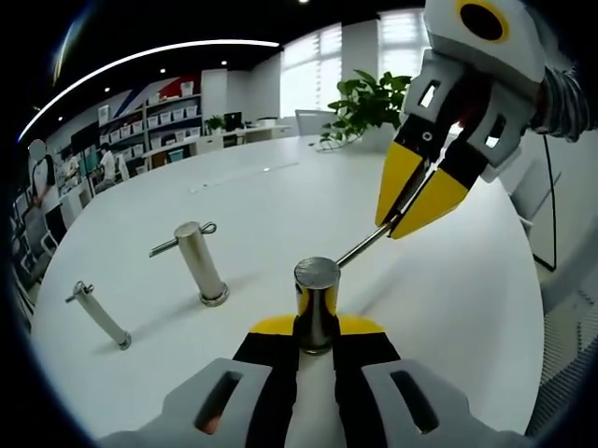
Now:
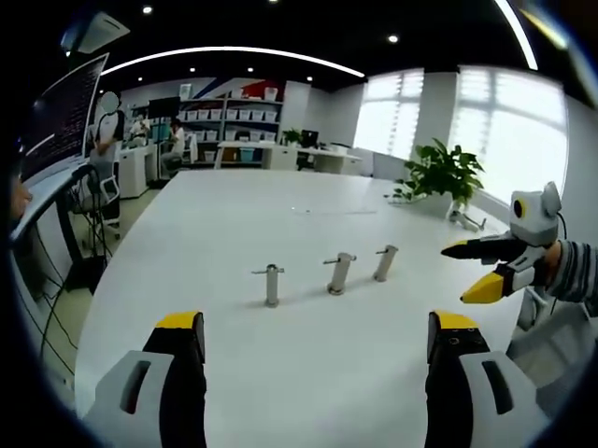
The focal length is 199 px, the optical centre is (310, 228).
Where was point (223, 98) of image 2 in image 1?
[142, 108]
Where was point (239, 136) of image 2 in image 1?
[165, 141]
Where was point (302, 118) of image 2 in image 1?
[223, 103]
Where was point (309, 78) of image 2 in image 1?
[224, 62]
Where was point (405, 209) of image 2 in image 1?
[339, 153]
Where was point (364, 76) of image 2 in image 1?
[279, 45]
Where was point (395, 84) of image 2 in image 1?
[313, 45]
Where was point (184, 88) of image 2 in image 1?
[102, 111]
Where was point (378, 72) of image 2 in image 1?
[294, 38]
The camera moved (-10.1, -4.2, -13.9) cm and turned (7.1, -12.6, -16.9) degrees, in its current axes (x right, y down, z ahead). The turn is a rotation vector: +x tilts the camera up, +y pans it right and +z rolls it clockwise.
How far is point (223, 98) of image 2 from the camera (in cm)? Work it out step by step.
In image 1: (142, 108)
Lens distortion: too large to triangulate
Depth ~ 389.4 cm
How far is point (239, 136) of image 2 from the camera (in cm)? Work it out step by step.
In image 1: (165, 141)
Lens distortion: too large to triangulate
Depth ~ 443.6 cm
